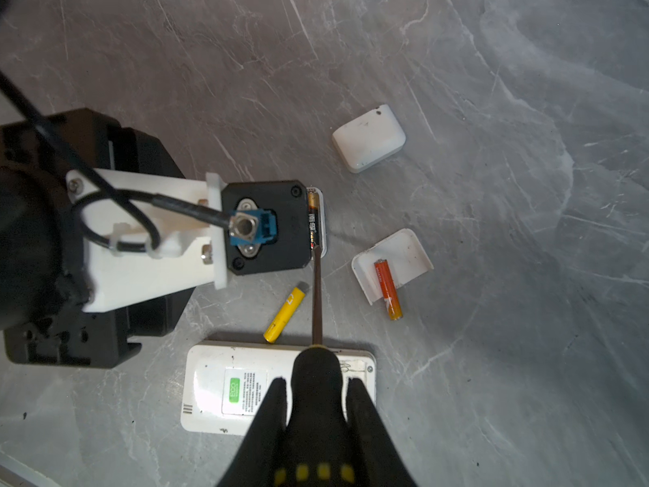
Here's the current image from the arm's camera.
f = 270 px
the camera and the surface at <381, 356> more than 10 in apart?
No.
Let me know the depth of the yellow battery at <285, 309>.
21 cm.
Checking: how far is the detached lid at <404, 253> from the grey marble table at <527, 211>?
Roughly 11 cm in a straight line.
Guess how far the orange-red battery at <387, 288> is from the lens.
Roughly 21 cm.
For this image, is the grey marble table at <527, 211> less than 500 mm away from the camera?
Yes.
